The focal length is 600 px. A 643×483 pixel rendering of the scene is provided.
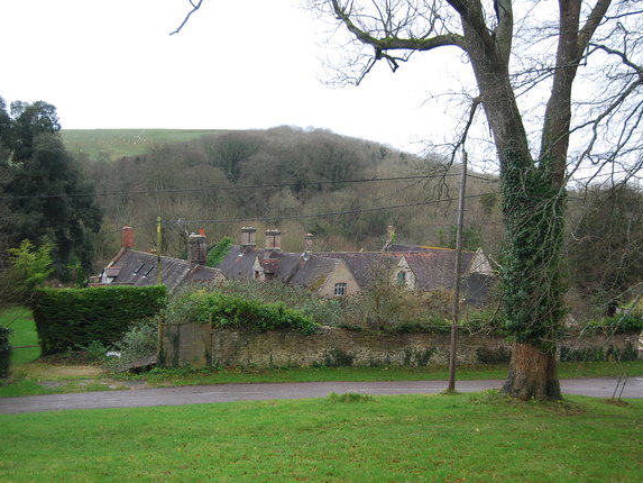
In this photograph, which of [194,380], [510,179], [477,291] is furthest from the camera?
[477,291]

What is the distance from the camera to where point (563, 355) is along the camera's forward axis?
95.2 feet

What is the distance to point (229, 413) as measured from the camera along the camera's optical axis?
13.4 m

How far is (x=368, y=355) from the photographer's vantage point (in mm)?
24810

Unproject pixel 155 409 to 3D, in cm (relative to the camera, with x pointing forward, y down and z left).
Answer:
(1469, 412, 408)

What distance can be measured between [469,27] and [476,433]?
810cm

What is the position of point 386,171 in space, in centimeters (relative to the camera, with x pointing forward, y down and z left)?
(5829, -682, -633)

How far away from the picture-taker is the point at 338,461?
842cm

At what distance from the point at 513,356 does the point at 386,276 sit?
12.3 metres

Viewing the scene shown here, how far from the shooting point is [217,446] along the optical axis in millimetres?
9708

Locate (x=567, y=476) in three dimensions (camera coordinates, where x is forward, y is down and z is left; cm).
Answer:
(756, 296, -310)

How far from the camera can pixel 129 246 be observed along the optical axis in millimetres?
48648

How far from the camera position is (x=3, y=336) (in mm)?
19837

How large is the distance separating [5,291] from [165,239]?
30.7m

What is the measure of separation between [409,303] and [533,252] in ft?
43.1

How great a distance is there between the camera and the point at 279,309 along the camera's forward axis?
76.5 ft

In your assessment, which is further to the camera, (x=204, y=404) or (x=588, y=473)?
(x=204, y=404)

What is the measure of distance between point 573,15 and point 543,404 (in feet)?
26.2

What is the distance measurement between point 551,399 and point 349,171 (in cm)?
5217

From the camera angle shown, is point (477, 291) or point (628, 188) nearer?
point (628, 188)

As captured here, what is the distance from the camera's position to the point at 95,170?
6459cm

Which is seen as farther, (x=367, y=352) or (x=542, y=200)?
(x=367, y=352)

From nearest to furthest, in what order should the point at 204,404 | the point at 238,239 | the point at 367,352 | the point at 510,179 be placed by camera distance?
the point at 510,179 < the point at 204,404 < the point at 367,352 < the point at 238,239
